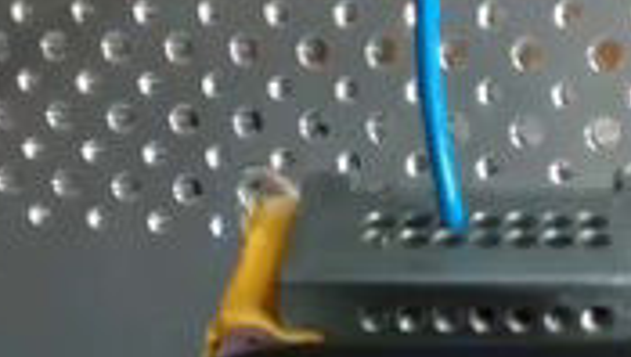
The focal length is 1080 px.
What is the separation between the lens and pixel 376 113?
0.976ft

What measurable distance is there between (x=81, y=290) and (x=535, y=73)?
15.5 cm

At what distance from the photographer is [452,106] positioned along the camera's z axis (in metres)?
0.289

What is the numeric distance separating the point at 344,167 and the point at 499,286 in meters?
0.195

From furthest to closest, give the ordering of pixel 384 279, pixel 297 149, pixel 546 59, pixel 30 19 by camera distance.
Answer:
pixel 30 19
pixel 297 149
pixel 546 59
pixel 384 279

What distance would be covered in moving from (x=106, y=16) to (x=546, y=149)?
13.2 cm

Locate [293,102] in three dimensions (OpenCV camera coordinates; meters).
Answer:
(-0.006, -0.021, 0.306)

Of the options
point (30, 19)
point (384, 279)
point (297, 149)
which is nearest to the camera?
point (384, 279)

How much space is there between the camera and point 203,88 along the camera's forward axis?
317 millimetres

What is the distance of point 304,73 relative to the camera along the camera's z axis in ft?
0.997

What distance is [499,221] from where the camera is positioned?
0.392 feet

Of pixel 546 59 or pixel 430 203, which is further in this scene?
pixel 546 59

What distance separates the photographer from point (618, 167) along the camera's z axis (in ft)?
0.900

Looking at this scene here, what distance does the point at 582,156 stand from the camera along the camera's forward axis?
277 mm

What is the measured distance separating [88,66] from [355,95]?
0.266 ft

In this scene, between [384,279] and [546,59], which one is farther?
[546,59]

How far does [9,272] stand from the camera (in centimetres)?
35.0

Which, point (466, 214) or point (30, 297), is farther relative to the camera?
point (30, 297)

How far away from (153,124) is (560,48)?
0.120m

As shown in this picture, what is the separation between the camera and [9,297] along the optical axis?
13.83 inches

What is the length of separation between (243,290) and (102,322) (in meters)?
0.230

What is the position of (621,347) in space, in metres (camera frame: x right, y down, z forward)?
(0.025, 0.014, 0.085)

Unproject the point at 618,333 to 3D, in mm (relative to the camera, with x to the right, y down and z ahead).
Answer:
(32, 16, 109)
